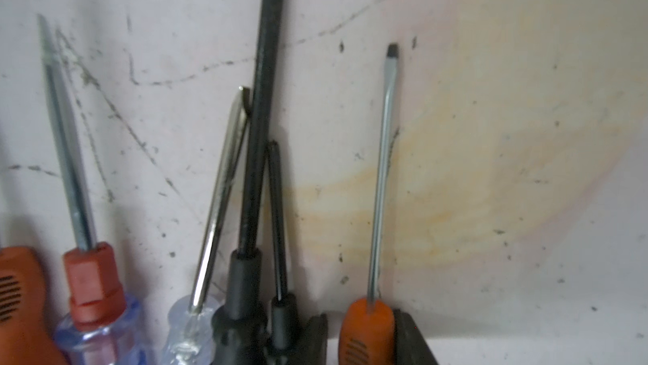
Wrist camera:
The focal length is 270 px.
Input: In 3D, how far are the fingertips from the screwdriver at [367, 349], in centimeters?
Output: About 1.5 centimeters
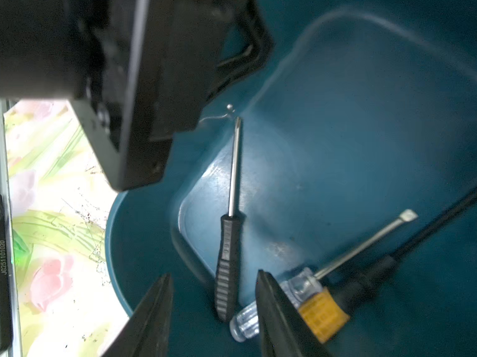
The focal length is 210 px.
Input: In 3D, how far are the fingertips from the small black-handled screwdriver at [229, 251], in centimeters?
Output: About 6.7 centimeters
